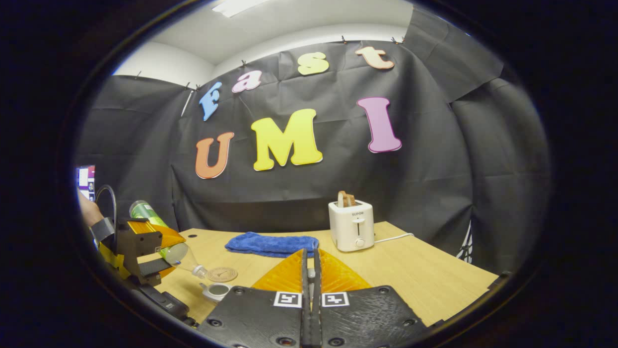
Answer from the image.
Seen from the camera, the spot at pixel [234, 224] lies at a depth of 0.733 m.
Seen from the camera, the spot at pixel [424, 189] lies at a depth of 0.550 m.
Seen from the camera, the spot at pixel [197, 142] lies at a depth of 0.859 m.
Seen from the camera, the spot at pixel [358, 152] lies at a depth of 0.647 m.
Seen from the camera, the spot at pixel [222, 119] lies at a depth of 0.857 m.
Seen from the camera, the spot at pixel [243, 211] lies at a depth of 0.728 m.
